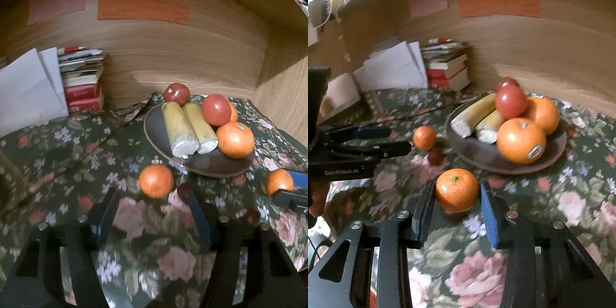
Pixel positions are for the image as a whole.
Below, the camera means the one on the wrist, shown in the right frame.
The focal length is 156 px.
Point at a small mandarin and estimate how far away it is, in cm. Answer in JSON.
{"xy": [457, 189], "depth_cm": 10.3}
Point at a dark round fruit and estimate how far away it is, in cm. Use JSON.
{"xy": [436, 157], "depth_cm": 21.7}
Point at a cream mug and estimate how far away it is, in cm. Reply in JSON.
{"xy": [339, 96], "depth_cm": 29.8}
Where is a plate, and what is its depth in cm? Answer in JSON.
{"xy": [478, 154], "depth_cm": 20.9}
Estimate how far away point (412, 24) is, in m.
0.376
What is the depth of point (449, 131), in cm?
24.0
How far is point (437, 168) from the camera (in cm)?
21.1
